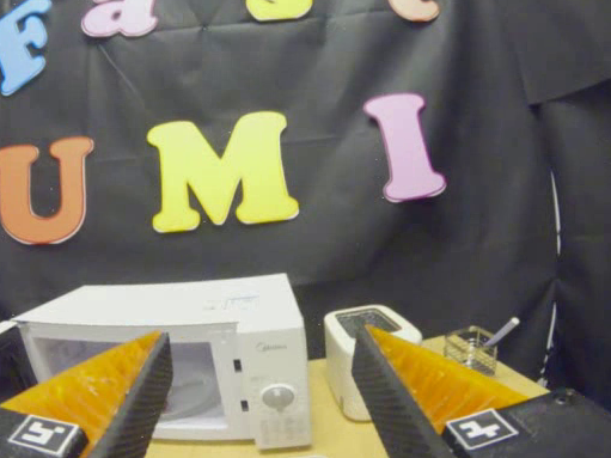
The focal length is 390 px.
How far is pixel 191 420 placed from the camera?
511mm

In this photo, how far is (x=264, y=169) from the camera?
923 millimetres

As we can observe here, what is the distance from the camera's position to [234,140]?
0.914 meters

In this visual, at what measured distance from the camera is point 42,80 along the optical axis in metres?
0.797

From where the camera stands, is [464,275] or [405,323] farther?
[464,275]

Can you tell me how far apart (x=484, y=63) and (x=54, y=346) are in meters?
1.293

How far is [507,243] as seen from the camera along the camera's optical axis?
971 mm

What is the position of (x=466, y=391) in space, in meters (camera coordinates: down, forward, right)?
(0.059, 0.103, 0.053)

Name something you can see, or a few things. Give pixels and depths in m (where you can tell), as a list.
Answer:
- microwave [194, 305]
- utensil holder [472, 342]: 0.686 m
- toaster [344, 365]

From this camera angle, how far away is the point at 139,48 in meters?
0.854

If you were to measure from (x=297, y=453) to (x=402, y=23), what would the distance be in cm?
117.3

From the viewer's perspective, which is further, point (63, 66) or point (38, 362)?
point (63, 66)

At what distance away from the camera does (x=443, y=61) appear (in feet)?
3.042

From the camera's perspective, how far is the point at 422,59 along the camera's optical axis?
3.073ft

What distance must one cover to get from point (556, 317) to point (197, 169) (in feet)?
3.891

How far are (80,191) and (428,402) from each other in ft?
3.201

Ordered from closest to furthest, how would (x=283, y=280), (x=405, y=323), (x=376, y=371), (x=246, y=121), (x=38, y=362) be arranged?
(x=376, y=371) → (x=38, y=362) → (x=405, y=323) → (x=283, y=280) → (x=246, y=121)

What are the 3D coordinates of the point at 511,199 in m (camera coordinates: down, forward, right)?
(-0.075, 0.962, 0.582)
